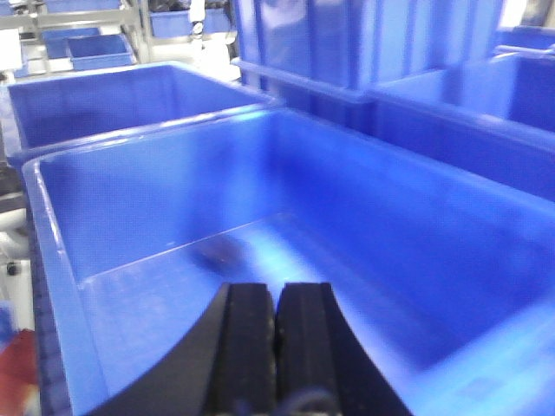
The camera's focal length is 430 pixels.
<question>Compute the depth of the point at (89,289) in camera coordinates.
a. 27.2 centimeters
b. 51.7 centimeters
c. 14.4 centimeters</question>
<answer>b</answer>
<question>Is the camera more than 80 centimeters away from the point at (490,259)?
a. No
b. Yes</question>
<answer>a</answer>
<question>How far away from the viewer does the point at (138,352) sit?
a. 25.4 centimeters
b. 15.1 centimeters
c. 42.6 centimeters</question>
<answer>c</answer>
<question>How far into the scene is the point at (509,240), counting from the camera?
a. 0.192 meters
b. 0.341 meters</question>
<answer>b</answer>
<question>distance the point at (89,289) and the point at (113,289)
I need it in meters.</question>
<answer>0.027 meters</answer>
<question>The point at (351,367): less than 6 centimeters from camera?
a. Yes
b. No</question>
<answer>b</answer>
